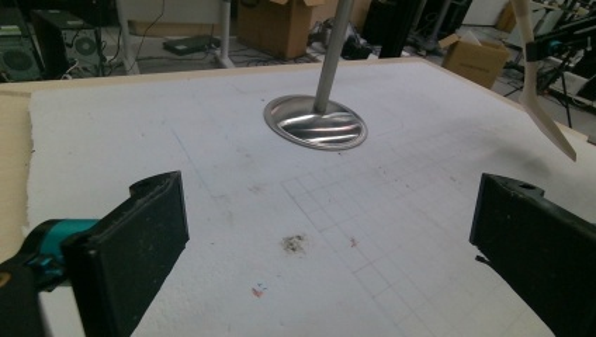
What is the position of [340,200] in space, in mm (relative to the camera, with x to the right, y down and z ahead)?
(45, 33, 321)

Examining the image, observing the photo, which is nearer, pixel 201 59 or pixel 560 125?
pixel 560 125

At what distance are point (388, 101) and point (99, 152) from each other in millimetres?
446

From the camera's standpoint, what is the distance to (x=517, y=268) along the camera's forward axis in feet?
0.261

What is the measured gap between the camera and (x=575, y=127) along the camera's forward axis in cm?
236.5

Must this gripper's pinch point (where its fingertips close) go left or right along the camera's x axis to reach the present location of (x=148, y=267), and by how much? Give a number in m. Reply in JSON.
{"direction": "left", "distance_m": 0.042}

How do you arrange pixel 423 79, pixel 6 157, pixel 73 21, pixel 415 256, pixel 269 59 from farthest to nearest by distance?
pixel 269 59
pixel 73 21
pixel 423 79
pixel 6 157
pixel 415 256

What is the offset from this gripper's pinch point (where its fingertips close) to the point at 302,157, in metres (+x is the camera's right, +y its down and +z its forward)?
(-0.004, -0.020, 0.254)

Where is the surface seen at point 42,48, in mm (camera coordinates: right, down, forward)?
(-1216, -573, 1441)

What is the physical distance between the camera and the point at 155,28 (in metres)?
2.345

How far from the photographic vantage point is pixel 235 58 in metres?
2.286

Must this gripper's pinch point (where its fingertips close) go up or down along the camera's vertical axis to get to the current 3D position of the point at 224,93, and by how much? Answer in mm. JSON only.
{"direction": "up", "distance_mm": 122}

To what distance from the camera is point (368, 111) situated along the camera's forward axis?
499 mm

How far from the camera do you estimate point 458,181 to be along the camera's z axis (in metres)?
0.385

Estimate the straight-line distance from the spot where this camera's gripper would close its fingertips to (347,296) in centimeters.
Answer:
15.6

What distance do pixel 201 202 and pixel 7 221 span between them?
0.148m

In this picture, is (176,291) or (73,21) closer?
(176,291)

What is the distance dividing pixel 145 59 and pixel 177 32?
1.622 feet

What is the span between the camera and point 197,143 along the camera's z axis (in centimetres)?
35.5

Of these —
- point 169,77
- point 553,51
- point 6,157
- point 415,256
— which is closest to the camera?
point 415,256

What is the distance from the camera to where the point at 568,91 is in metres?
2.711

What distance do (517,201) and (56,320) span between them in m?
0.253

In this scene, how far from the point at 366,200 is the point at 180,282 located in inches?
7.76

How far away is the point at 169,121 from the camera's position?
1.249ft

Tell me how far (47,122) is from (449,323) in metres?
0.444

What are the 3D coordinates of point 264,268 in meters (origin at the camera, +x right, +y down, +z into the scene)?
(-0.027, 0.080, 0.244)

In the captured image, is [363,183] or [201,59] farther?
[201,59]
